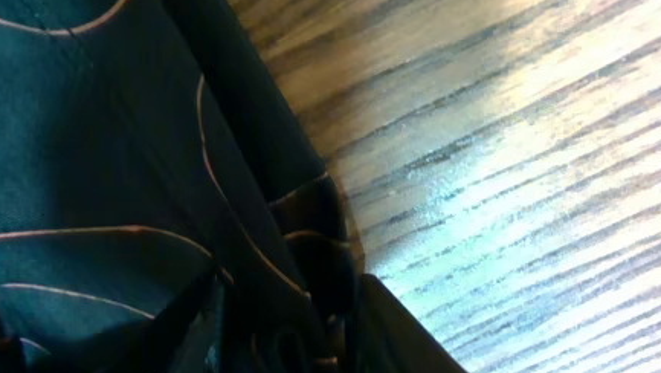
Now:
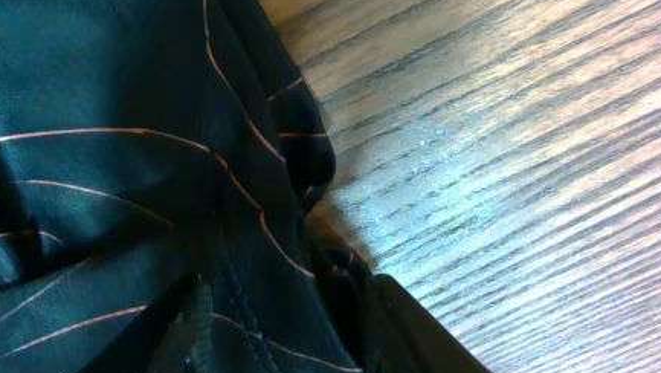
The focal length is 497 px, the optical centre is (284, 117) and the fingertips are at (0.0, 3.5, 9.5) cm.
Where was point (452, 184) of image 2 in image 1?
[499, 279]
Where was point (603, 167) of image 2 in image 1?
out of view
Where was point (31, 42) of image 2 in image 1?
[0, 132]
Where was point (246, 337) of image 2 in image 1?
out of view
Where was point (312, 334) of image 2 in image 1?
out of view
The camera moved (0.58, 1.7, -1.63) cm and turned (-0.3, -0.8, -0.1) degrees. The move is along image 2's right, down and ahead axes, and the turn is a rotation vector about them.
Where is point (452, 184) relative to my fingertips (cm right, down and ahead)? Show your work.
Same point in image 1: (499, 279)
Lens distortion: small
Corrected for the turn = (499, 279) rotated by (0.3, 0.8, 0.1) degrees = (507, 277)
Shift in y = 277 - 184 = 93 px
Pixels from centre = 277 - 117 = 160 px
Depth = (focal length * move down - pixels from centre * move ahead) / shift = (497 * 1.7 - 160 * (-1.63)) / 93 = (844.9 - (-260.8)) / 93 = 1105.7 / 93 = 11.9 cm
Right of the camera = (x - centre x) * depth / focal length = (452 - 284) * 11.9 / 497 = 4.0 cm
Down from the camera = (y - centre y) * depth / focal length = (184 - 117) * 11.9 / 497 = 1.6 cm
From the fingertips = (right, down, depth) - fingertips = (4.0, 1.6, 11.9) - (0.0, 3.5, 9.5) = (4.0, -1.9, 2.4) cm
Between the fingers? no
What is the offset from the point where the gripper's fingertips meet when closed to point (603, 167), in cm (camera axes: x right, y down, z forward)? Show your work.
Same point in image 1: out of view, so can't triangulate
Depth by eye ≈ 11.4 cm
Right of the camera = (x - centre x) * depth / focal length = (603 - 284) * 11.4 / 497 = 7.3 cm
Down from the camera = (y - centre y) * depth / focal length = (167 - 117) * 11.4 / 497 = 1.1 cm
From the fingertips = (right, down, depth) - fingertips = (7.3, 1.1, 11.4) - (0.0, 3.5, 9.5) = (7.3, -2.4, 1.9) cm
Between the fingers? no
